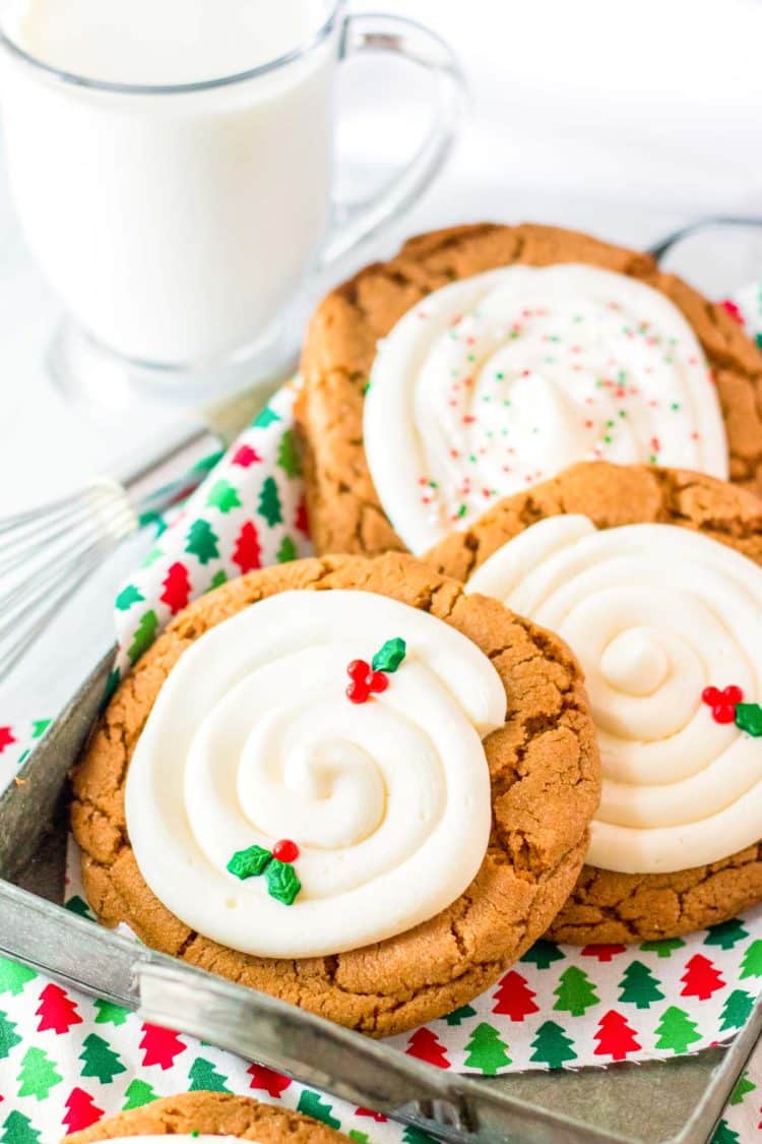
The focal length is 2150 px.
**the glass mug handle at (431,147) broader than 3.1 inches
A. Yes
B. No**
B

**How much is the width of the holly sprinkle decoration at (269,868)? Answer in inches.**
0.6 inches

**Now determine: the gingerbread cookie at (341,787) or the glass mug handle at (431,147), which is farther from the camera?
A. the glass mug handle
B. the gingerbread cookie**
A

**Width across the gingerbread cookie at (341,787), please.
A. 6.5 inches
B. 4.2 inches**
B

**Need depth of the white frosting swirl at (318,774) from the camera.
A. 26.1 inches
B. 10.7 inches
C. 16.7 inches**
C

**Can I get the width of the white frosting swirl at (318,774)?
A. 4.8 inches
B. 2.8 inches
C. 1.6 inches
D. 1.0 inches**
B

